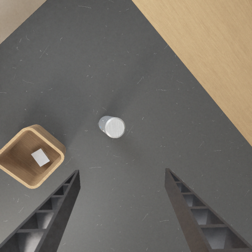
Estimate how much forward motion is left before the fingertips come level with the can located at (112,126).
About 0.287 meters
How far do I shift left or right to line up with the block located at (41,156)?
0.233 meters to the left
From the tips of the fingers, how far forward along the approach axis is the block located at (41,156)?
About 0.334 meters
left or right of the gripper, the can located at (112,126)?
Left
